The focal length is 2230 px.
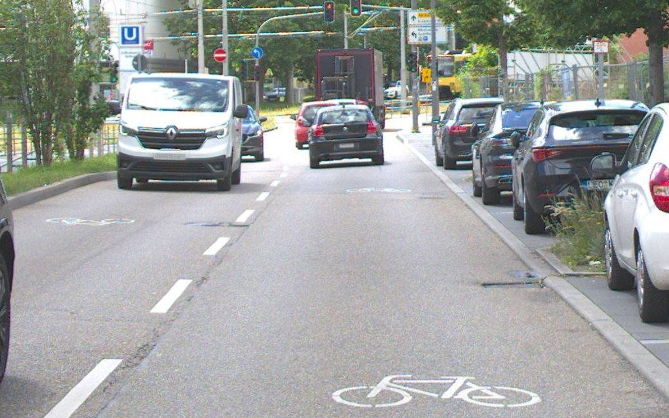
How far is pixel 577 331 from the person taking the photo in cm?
1489

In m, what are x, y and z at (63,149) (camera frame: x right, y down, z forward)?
(-5.01, -1.10, 41.52)

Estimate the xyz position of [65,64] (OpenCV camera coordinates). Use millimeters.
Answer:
(-4953, -2652, 41292)

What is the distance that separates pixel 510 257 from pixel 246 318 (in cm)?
634

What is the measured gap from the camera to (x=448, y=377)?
12597mm

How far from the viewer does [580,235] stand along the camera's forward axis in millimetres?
19941

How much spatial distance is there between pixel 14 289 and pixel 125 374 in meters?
1.11

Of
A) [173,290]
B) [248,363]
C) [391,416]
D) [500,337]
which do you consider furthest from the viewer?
[173,290]

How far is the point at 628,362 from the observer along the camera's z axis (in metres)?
13.2

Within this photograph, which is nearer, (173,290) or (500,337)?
(500,337)

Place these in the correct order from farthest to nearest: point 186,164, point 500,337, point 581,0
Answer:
point 186,164, point 581,0, point 500,337

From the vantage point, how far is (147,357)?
13627mm

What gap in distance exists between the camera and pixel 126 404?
11.5 meters

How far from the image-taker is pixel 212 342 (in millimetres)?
14426

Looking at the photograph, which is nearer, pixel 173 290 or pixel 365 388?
pixel 365 388

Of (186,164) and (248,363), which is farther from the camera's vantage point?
(186,164)

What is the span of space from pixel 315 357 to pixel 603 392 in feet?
7.60

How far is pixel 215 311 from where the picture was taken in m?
16.3

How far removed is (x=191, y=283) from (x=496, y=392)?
7.17m

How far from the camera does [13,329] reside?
11.6 meters

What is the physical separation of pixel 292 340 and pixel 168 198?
18.3 m

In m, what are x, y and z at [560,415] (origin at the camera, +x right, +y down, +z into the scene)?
(1.13, 1.02, 11.09)

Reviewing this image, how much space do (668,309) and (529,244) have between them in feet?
28.0
